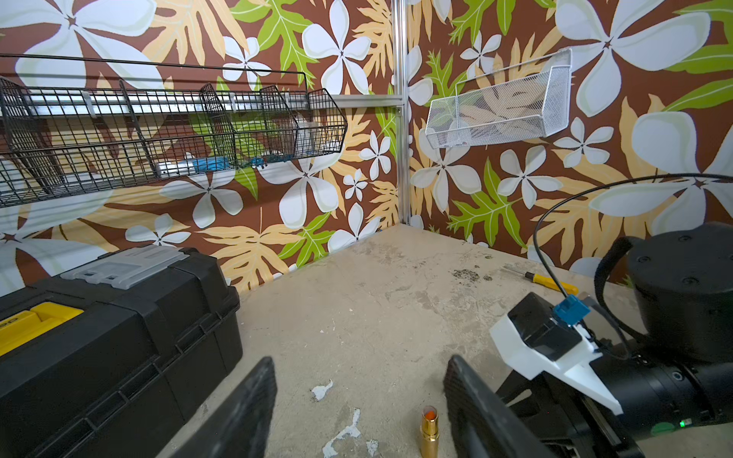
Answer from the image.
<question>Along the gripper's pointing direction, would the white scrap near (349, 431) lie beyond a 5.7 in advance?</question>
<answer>Nope</answer>
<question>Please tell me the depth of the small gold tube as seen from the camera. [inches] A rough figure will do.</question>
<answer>10</answer>
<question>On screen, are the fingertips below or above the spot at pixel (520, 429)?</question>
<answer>Above</answer>
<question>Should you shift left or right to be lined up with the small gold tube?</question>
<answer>right</answer>
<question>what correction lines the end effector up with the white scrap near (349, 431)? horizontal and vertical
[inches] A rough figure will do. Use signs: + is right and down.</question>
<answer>-1, +10</answer>
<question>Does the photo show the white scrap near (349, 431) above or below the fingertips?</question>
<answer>Below</answer>
